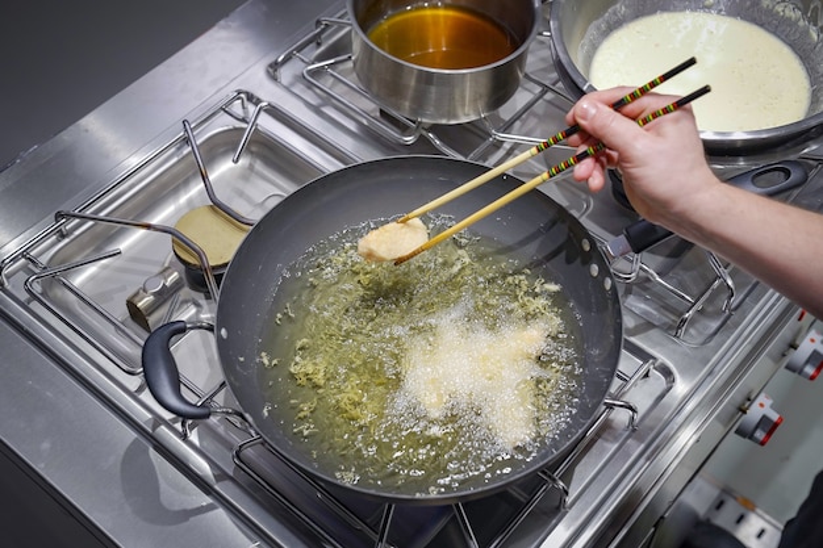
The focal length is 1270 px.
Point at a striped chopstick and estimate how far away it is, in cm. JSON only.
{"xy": [547, 175], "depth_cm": 98.7}
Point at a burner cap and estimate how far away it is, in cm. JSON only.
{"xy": [209, 235], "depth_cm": 108.4}
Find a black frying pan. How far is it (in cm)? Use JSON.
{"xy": [388, 200], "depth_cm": 108.1}
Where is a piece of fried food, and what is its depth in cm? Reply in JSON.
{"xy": [393, 241], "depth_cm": 101.5}
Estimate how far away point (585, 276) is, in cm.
102.8
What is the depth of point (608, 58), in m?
1.196
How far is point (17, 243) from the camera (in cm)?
109.5
